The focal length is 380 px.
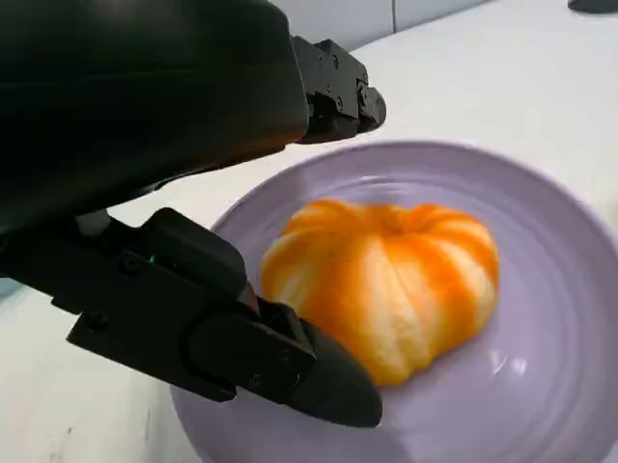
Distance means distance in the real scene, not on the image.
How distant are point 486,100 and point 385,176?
0.363ft

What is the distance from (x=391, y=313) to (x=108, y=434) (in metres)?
0.15

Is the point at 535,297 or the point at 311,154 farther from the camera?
the point at 311,154

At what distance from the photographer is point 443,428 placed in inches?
5.58

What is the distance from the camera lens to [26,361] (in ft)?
0.71

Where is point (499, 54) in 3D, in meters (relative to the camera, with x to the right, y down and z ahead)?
(0.150, -0.145, 0.304)

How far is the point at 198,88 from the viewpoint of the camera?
65 millimetres

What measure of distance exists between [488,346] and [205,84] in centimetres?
14.9

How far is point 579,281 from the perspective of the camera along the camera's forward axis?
0.16 m

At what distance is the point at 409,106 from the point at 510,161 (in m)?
0.12

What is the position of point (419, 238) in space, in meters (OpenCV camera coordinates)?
(0.042, 0.002, 0.151)

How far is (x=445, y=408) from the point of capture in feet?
0.48

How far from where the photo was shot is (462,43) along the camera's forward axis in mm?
329

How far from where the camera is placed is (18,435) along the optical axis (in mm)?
187

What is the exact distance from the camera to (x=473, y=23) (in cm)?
34.7

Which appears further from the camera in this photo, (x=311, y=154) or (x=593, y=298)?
(x=311, y=154)

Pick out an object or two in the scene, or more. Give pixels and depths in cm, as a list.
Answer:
- bread (386, 284): 13.7 cm

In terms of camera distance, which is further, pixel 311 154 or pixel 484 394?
pixel 311 154
